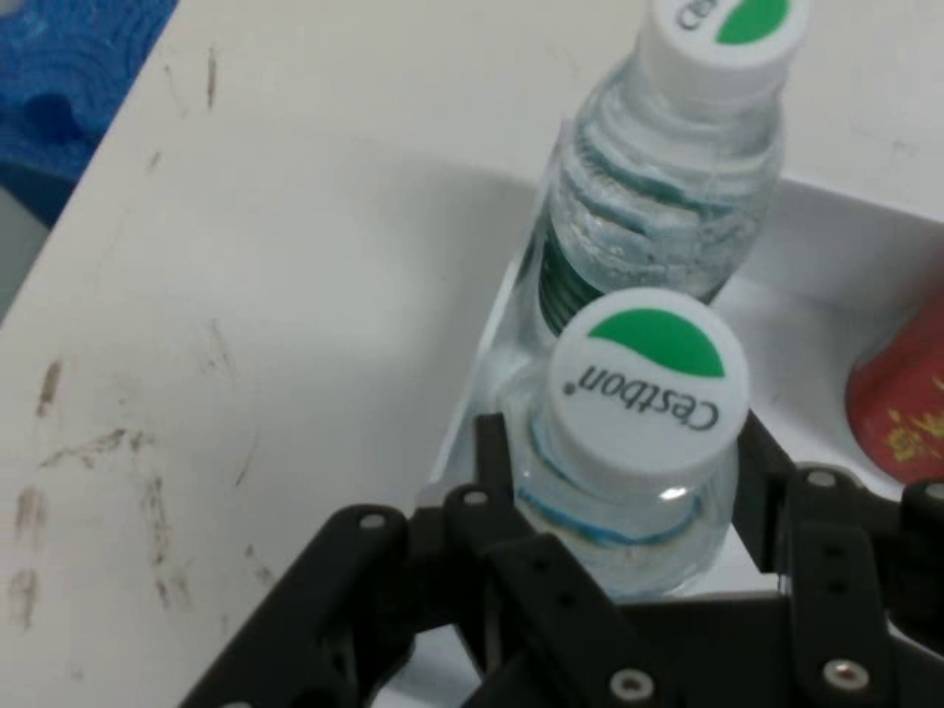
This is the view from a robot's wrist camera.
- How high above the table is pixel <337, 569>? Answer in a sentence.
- Measured up from the table, pixel <337, 569> is at 206 millimeters.
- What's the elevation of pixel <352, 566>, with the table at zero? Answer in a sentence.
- Pixel <352, 566> is 205 millimeters above the table.
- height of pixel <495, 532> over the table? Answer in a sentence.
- Measured up from the table, pixel <495, 532> is at 198 millimeters.
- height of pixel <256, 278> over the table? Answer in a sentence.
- Pixel <256, 278> is 0 millimeters above the table.
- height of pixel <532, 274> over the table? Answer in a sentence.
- Pixel <532, 274> is 57 millimeters above the table.
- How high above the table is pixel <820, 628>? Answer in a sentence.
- Pixel <820, 628> is 227 millimeters above the table.
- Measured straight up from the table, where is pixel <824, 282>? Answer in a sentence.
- Relative to the table, the height of pixel <824, 282> is 22 millimeters.
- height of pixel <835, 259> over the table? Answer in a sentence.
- Relative to the table, the height of pixel <835, 259> is 40 millimeters.
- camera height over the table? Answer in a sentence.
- The lens's height over the table is 335 millimeters.
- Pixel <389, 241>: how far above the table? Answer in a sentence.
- Pixel <389, 241> is 0 millimeters above the table.
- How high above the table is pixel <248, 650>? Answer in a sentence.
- Measured up from the table, pixel <248, 650> is at 221 millimeters.
